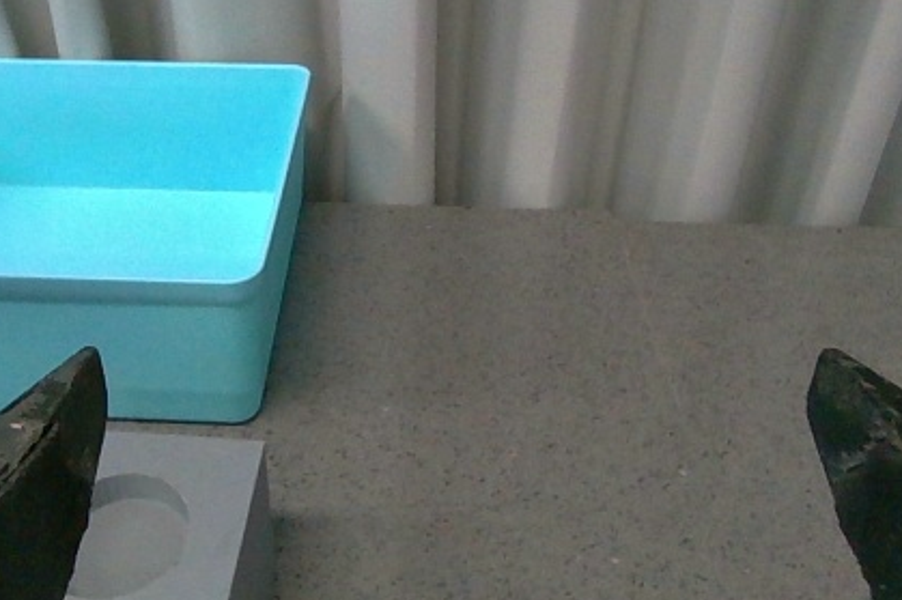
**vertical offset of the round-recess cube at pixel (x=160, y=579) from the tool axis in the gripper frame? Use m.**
Down 0.185 metres.

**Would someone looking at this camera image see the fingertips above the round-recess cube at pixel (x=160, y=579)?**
Yes.

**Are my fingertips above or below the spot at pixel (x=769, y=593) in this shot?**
Above.

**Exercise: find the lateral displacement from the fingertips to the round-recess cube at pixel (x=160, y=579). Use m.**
Left 0.077 metres.

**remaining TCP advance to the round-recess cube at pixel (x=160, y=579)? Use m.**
0.100 metres.

